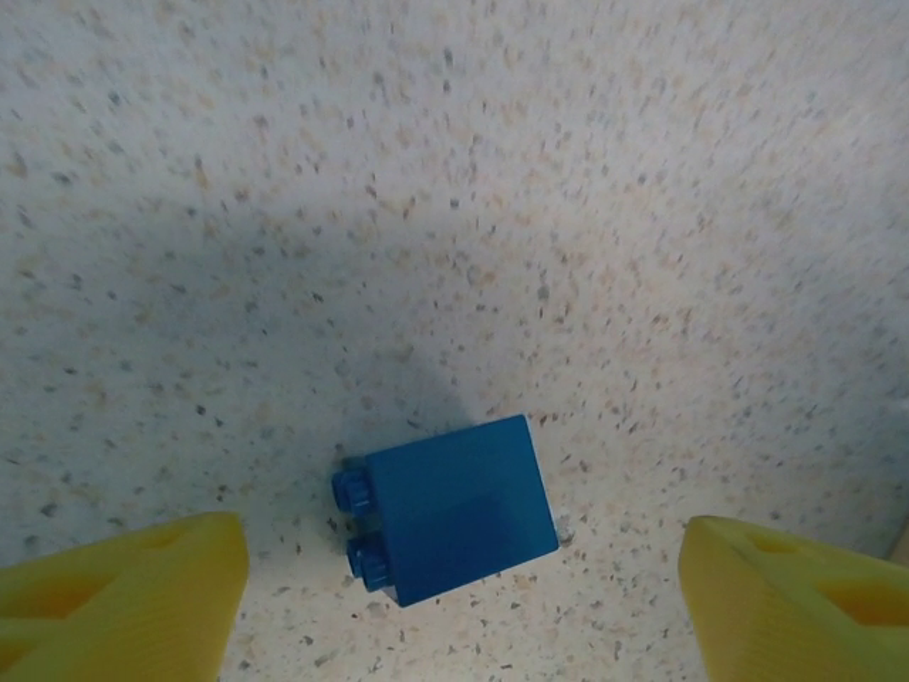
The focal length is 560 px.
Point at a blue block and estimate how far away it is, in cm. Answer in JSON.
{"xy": [449, 507], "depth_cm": 11.8}
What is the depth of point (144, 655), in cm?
6.6
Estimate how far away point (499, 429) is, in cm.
12.6
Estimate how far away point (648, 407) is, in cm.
17.8
